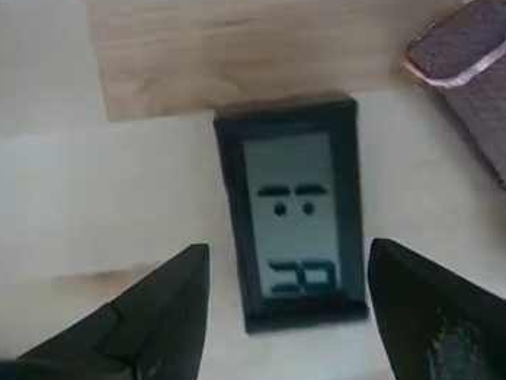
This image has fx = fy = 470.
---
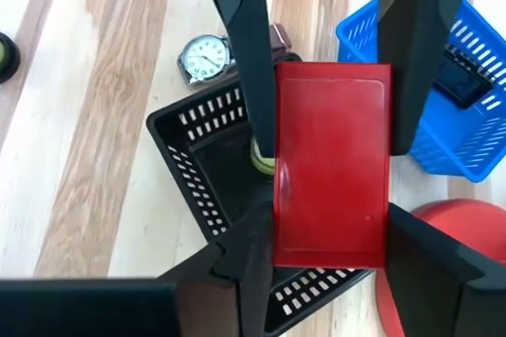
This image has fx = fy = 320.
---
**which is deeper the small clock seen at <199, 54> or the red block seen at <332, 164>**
The small clock, it's more distant.

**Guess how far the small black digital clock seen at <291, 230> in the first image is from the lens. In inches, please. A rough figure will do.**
Roughly 5 inches.

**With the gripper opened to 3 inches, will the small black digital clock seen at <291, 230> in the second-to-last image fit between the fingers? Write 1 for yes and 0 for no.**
1

